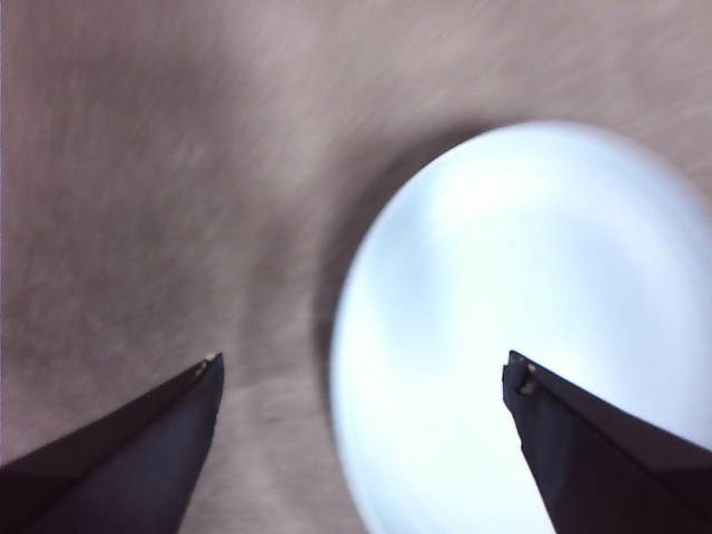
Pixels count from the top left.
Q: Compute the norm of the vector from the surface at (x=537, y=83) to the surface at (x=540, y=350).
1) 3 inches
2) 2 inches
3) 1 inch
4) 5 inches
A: 4)
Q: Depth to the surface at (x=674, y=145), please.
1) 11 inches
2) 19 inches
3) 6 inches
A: 1)
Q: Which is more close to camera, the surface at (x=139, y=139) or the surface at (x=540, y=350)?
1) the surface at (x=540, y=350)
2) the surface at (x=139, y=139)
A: 2)
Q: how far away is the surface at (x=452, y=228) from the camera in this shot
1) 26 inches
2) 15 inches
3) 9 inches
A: 3)
